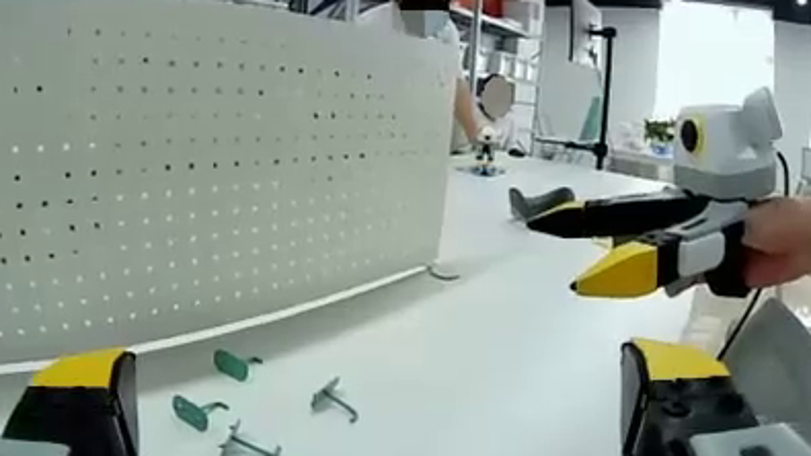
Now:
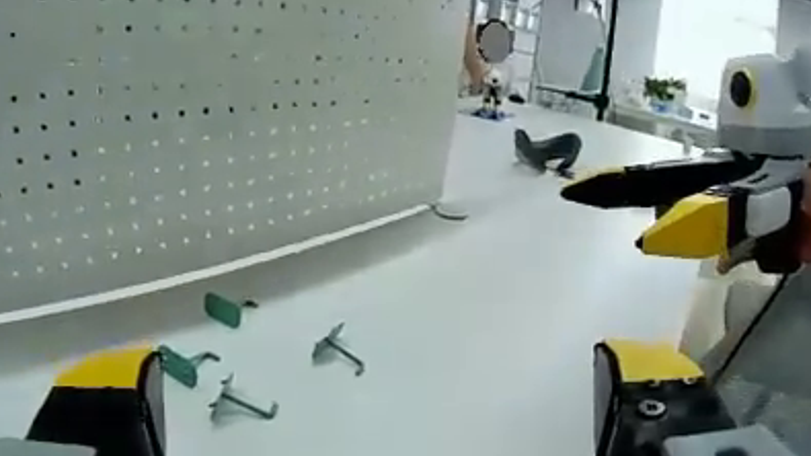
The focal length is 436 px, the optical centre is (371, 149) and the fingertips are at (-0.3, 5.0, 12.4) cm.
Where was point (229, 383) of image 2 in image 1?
[236, 428]
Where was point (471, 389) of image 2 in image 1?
[458, 434]
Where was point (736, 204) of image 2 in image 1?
[665, 251]
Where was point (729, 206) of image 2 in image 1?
[658, 253]
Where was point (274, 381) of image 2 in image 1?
[277, 427]
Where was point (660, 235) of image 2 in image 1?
[597, 277]
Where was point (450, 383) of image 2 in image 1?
[438, 429]
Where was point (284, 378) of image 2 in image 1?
[286, 426]
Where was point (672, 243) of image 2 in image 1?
[609, 285]
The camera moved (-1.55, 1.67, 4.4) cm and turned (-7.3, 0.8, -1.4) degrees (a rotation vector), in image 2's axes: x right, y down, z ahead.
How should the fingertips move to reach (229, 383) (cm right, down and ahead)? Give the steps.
Same point in image 1: (236, 428)
Lens distortion: too large to triangulate
Depth by eye ≈ 28.3 cm
Right of the camera ≈ -10.8 cm
Down from the camera ≈ 17.7 cm
Offset = (right, down, depth) - fingertips = (-10.8, 17.7, 28.3) - (-0.3, 5.0, 12.4) = (-10.5, 12.7, 15.9) cm
Between the fingers? no
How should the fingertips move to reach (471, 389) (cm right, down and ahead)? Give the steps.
Same point in image 1: (458, 434)
Lens distortion: significant, but it mostly cancels in the depth
Without the rotation = (458, 434) rotated by (7.3, -0.8, 1.4) degrees = (440, 362)
Parallax in x = 440 - 471 = -31 px
Pixels from centre = 440 - 371 = 69 px
Depth = (focal length · move right - pixels from centre · move ahead) / parallax = (436 · (-1.55) - 69 · 4.4) / (-31) = (-675.8 - 303.6) / (-31) = -979.4 / (-31) = 31.6 cm
Right of the camera ≈ 8.3 cm
Down from the camera ≈ 19.9 cm
Offset = (right, down, depth) - fingertips = (8.3, 19.9, 31.6) - (-0.3, 5.0, 12.4) = (8.6, 14.9, 19.2) cm
Between the fingers? no
